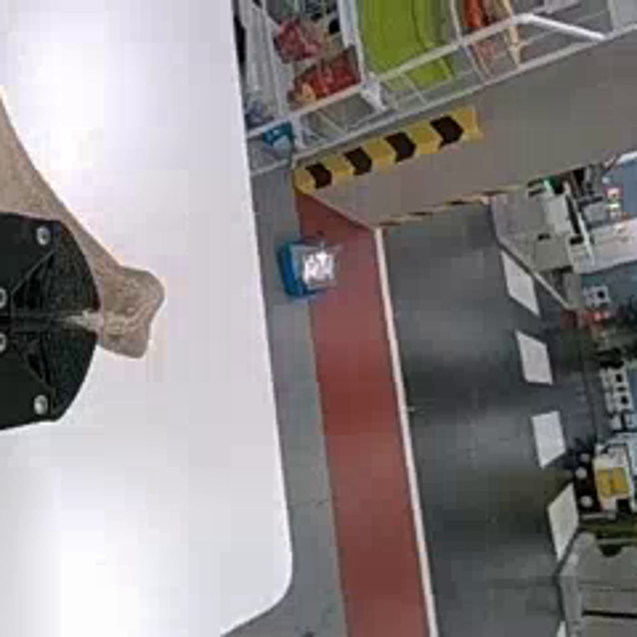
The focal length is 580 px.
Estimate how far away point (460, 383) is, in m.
4.15
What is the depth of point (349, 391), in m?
2.66
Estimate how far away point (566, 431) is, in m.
7.82
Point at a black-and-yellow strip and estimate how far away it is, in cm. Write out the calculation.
Pixel: (449, 128)
Endpoints: (294, 180), (476, 121)
Size in the image = √((476 − 294)² + (180 − 121)²) = 191 px
Actual size ≈ 79.4 cm
Depth = focal length × actual size ÷ size in the image = 580 × 79.4 ÷ 191 = 241.1 cm
